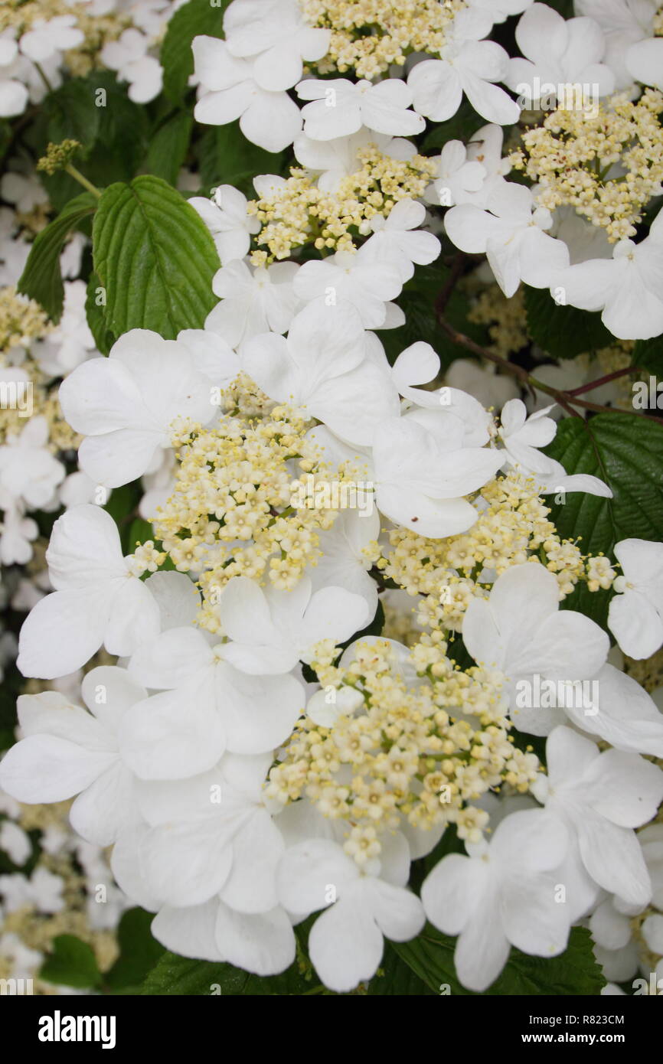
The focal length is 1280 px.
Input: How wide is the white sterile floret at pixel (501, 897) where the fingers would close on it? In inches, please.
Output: 1.4 inches
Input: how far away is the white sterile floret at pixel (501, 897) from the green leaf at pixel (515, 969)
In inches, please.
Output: 1.7 inches
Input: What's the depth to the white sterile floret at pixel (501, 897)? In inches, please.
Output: 9.8 inches
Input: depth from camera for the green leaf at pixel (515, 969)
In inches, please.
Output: 11.1 inches
